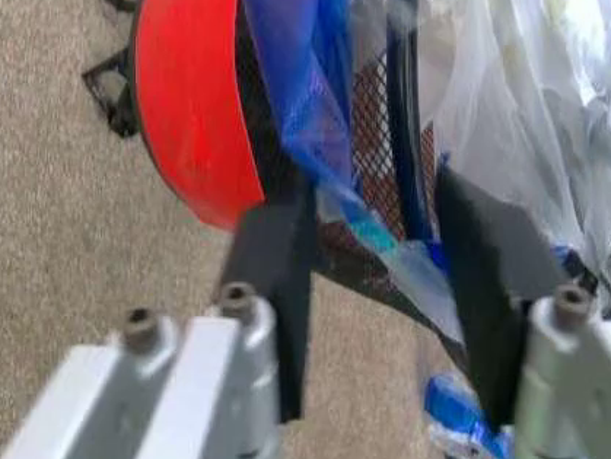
- Report the depth value at the spot at (131, 239).
(A) 214 millimetres
(B) 314 millimetres
(C) 460 millimetres
- (C)
- Is the spot at (38, 64) set back farther from the camera than the spot at (487, 455)?
(A) No
(B) Yes
- (A)
- Estimate the distance between the camera and the spot at (3, 130).
(A) 136 millimetres
(B) 234 millimetres
(C) 79 millimetres
(D) 403 millimetres
- (D)
- From where the camera sits, does the spot at (82, 107) lie nearer than the spot at (322, 328)?
(A) No
(B) Yes
- (B)
- Estimate depth: the spot at (514, 357).
(A) 28 millimetres
(B) 16 millimetres
(C) 51 millimetres
(D) 90 millimetres
- (D)
- Can you measure the spot at (3, 130) to the spot at (38, 64)?
(A) 33 millimetres
(B) 55 millimetres
(C) 89 millimetres
(D) 146 millimetres
- (B)
- How distant is the spot at (82, 107) from the spot at (131, 239)?
(A) 149 millimetres
(B) 102 millimetres
- (B)
- how far the spot at (487, 455) from the spot at (514, 357)
(A) 653 millimetres
(B) 4158 millimetres
(C) 1210 millimetres
(D) 2243 millimetres
- (A)
